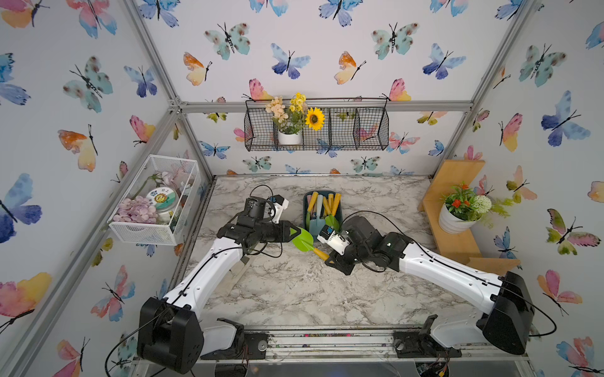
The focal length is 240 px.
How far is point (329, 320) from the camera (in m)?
0.806
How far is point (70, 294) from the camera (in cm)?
49.6
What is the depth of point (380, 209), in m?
1.102
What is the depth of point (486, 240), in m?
0.903
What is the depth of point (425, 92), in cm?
92.3
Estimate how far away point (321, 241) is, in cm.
70.4
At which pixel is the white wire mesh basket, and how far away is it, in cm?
(158, 205), 65.4 cm
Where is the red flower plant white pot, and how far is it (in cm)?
(460, 210), 83.2 cm
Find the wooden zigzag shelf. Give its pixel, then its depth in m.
(441, 175), 0.919 m
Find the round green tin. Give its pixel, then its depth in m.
(164, 199), 0.666 m
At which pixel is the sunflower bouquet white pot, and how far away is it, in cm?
(291, 116), 87.8 cm
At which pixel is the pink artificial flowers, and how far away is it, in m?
(139, 209), 0.608 m
